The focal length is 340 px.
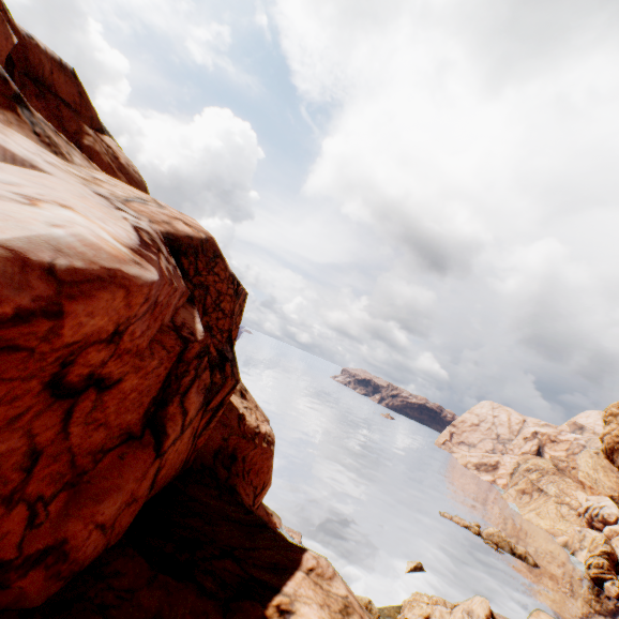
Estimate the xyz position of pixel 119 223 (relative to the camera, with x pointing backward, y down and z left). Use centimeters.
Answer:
(-741, -182, 402)

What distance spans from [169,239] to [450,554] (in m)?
61.7

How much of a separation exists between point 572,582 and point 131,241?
289 ft

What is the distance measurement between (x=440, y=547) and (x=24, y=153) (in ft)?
213

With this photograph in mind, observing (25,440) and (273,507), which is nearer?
(25,440)

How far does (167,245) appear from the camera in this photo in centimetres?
1029

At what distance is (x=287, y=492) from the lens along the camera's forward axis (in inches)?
1950

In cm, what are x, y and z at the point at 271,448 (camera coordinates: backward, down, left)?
(-1893, 769, 208)

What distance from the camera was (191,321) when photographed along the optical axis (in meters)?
9.35

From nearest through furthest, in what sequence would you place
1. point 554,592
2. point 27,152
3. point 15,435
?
point 15,435 → point 27,152 → point 554,592

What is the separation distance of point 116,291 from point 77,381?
5.37 feet

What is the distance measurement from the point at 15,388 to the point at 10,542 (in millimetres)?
2496

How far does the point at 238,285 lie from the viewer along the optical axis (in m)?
14.0

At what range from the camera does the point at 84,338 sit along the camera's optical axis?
4.88 meters

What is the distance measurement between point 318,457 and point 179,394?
67127mm

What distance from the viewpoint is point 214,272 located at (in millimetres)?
11967

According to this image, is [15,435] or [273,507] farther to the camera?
[273,507]

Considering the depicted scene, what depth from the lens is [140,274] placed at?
568 centimetres

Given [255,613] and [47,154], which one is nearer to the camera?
[255,613]

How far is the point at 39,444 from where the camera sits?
5440mm

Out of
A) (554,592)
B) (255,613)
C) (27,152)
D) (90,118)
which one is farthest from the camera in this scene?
(554,592)

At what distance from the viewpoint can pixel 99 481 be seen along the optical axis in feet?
21.8

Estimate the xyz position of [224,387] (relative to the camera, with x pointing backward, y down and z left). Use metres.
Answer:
(-11.38, 2.58, 2.80)
